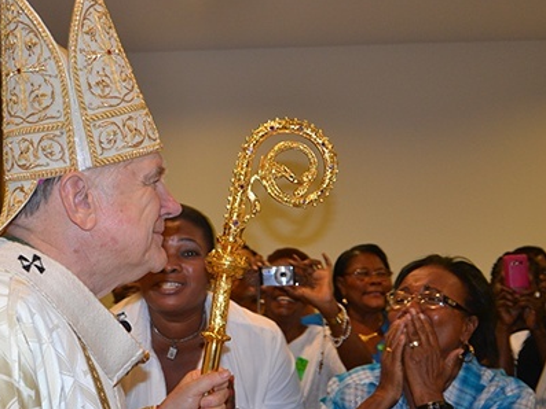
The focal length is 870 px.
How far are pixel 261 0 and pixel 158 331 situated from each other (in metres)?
3.49

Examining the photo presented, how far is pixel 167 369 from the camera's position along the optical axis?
10.2 feet

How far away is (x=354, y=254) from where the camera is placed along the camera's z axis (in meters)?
5.29

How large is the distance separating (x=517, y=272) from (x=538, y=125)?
2.69m

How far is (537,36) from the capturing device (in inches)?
277

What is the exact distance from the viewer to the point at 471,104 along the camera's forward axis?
718 centimetres

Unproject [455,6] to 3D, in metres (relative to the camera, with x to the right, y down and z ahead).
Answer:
(1.29, -1.40, 6.27)

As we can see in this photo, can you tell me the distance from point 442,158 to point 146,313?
4453 mm

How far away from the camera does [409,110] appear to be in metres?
7.21

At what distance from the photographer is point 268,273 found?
3810 mm

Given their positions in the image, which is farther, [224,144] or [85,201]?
[224,144]

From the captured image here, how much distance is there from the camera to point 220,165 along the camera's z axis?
7.23m

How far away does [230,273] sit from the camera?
228cm

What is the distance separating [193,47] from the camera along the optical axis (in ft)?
23.4

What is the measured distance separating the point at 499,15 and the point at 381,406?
4.62 m

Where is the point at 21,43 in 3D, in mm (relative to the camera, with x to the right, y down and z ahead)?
(-501, -321, 1758)

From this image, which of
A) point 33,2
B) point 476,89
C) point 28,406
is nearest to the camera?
point 28,406

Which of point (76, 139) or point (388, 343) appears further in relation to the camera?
point (388, 343)

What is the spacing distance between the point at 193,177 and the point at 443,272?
4473 millimetres

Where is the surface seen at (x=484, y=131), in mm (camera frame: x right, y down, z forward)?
(1722, -596, 7163)

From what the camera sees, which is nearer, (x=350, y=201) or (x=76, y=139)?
(x=76, y=139)

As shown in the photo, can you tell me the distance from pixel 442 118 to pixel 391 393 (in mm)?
4897

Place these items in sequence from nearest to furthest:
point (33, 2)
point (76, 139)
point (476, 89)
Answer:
point (76, 139)
point (33, 2)
point (476, 89)
